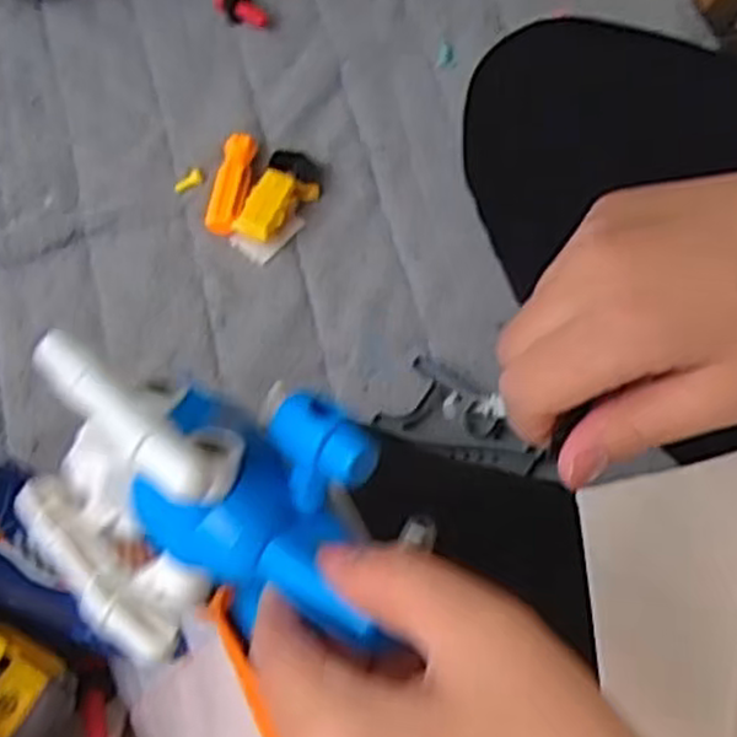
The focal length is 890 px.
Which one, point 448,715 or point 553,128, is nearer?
point 448,715

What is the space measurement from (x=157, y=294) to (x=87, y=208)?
8.8 cm

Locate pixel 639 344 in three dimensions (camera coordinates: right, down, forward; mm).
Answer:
(82, -8, 279)

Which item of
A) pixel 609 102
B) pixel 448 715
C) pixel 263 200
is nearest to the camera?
pixel 448 715

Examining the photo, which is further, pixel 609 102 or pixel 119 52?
pixel 119 52

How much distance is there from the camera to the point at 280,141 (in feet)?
2.251

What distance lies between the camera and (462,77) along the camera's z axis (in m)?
0.720

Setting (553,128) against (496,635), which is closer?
(496,635)

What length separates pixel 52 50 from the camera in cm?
69.6

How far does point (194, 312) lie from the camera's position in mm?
638

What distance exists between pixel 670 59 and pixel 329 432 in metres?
0.408

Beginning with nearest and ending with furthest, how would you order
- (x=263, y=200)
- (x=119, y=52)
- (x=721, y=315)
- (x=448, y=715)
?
1. (x=448, y=715)
2. (x=721, y=315)
3. (x=263, y=200)
4. (x=119, y=52)

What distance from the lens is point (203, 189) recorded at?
67.1 centimetres

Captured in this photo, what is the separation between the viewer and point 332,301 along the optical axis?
0.660 meters

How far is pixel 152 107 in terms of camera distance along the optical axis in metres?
0.702

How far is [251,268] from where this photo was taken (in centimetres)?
65.6

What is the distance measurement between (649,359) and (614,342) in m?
0.012

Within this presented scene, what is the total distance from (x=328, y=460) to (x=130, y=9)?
58.2cm

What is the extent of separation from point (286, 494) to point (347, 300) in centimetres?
38.0

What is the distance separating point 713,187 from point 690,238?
33 mm

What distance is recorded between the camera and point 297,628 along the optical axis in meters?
0.257

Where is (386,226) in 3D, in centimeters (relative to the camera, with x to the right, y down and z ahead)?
(1.3, -10.8, 67.8)

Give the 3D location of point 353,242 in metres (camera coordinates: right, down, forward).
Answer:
(-0.012, -0.095, 0.673)
